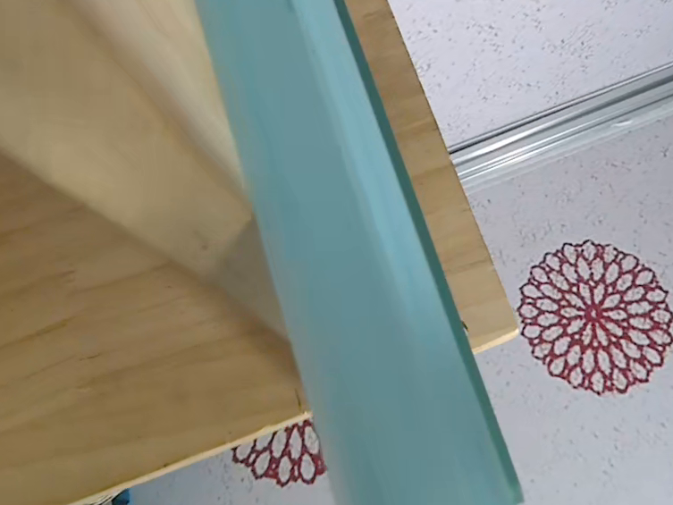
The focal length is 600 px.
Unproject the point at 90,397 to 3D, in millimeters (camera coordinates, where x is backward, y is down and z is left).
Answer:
(-260, 55, 100)

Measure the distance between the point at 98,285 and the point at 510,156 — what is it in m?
0.576

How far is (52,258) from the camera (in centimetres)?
28.1

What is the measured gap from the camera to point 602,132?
0.726 meters

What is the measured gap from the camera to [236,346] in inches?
9.80

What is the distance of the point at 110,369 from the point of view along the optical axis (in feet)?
0.855

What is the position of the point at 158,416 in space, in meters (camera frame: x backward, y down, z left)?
(-0.251, 0.061, 0.070)

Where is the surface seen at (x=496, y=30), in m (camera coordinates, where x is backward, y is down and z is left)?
(-0.579, -0.209, -0.160)

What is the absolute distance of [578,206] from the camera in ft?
2.359

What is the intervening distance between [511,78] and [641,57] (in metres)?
0.166

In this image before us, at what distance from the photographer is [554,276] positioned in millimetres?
703

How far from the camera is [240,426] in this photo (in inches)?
9.51

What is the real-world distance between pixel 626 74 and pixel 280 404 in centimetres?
63.7

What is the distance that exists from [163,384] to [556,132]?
1.977 feet

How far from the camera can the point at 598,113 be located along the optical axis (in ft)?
2.312

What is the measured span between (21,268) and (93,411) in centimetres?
7.3

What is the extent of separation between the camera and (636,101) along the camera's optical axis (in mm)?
699
